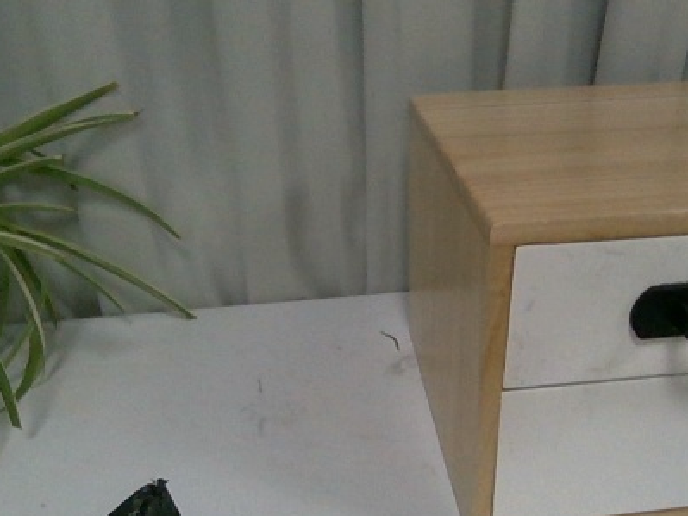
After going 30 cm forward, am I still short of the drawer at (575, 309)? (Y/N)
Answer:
N.
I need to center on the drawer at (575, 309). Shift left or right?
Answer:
Right.
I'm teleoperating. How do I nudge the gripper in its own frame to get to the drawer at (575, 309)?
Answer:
Right: 9.0 cm / down: 8.7 cm / forward: 21.0 cm.
